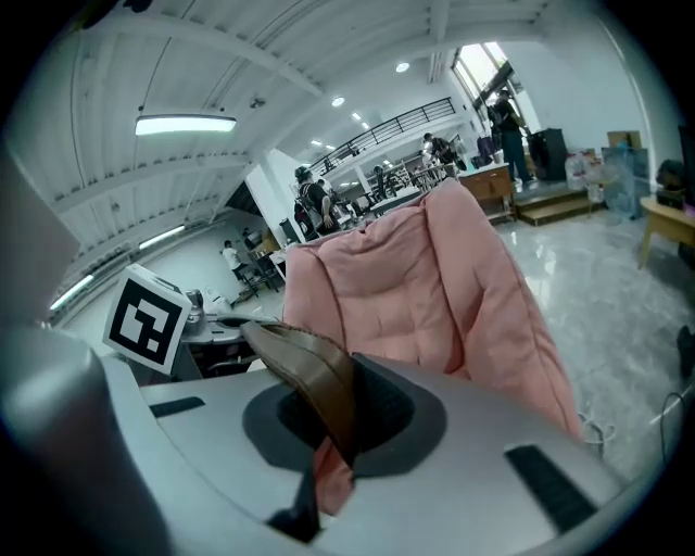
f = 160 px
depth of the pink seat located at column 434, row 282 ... 0.4 m
